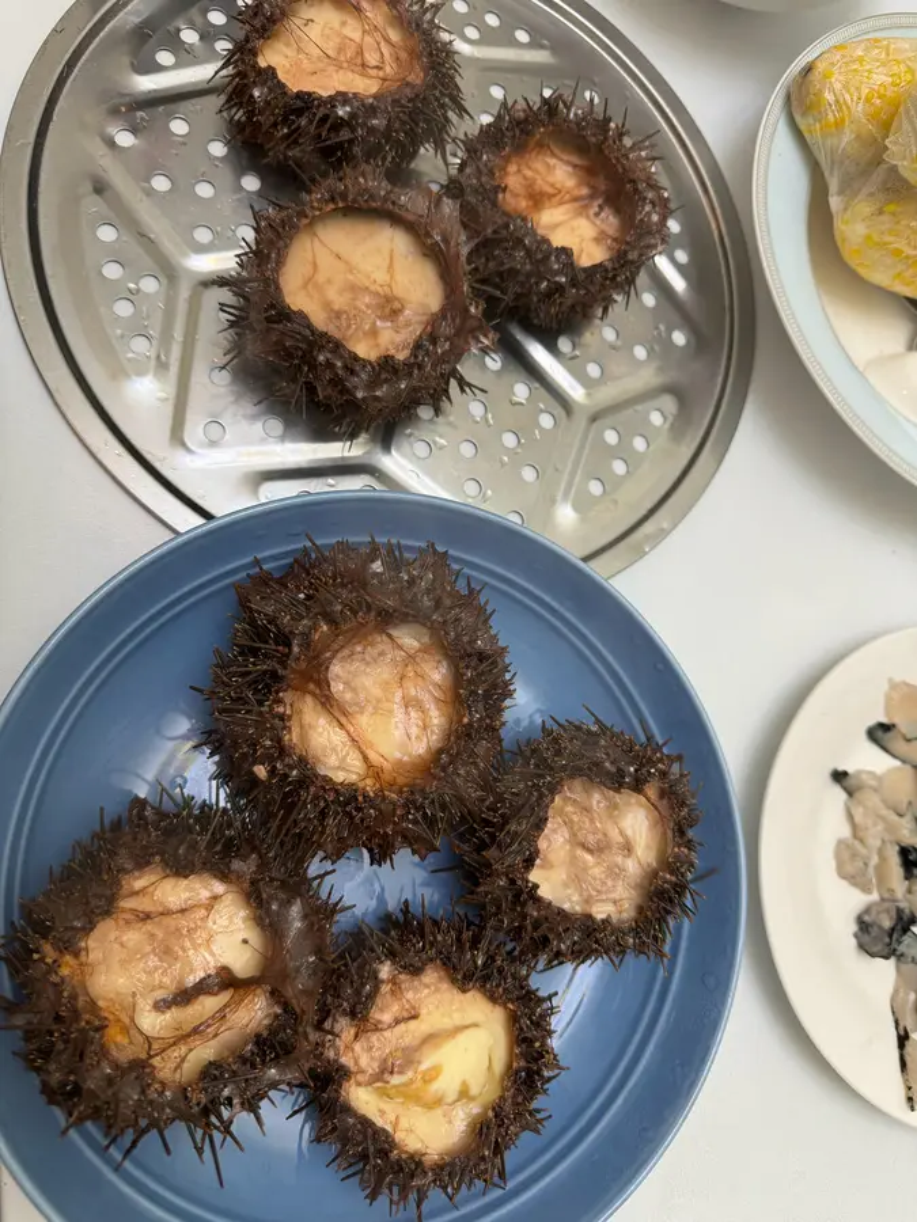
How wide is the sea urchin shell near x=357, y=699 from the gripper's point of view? ~9.4cm
